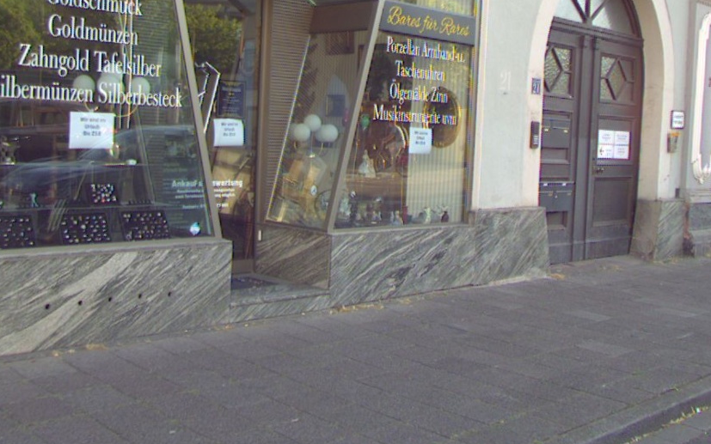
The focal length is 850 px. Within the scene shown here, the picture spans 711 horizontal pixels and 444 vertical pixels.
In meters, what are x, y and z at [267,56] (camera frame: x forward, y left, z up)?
(6.86, 0.72, 1.31)

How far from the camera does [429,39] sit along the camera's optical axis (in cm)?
806

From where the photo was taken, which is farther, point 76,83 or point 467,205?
point 467,205

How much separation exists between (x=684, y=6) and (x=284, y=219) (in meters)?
6.01

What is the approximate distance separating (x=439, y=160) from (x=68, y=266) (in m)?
4.10

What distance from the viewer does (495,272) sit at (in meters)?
8.00

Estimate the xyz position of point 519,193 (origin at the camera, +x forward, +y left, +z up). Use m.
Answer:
(8.32, -1.55, 0.27)

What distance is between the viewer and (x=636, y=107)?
10469 millimetres

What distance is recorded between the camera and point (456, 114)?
7.50m

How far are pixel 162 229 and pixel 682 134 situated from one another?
7.41 meters

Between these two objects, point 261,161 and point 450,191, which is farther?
point 450,191

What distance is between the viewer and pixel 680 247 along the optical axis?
10.7 meters

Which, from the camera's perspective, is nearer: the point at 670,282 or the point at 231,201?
the point at 231,201

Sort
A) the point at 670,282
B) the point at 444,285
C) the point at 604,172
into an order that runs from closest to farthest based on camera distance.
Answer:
the point at 444,285 < the point at 670,282 < the point at 604,172

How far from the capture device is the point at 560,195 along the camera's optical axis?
361 inches

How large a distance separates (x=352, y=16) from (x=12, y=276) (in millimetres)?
3529

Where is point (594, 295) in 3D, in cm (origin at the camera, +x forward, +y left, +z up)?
(762, -203, -59)

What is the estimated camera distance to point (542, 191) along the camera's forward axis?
864 centimetres

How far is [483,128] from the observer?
777cm

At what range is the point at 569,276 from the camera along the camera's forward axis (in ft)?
28.2

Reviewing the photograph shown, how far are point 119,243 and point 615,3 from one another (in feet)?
24.4

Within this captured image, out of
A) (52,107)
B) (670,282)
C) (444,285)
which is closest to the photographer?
(52,107)

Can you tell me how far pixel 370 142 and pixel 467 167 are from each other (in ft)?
5.15
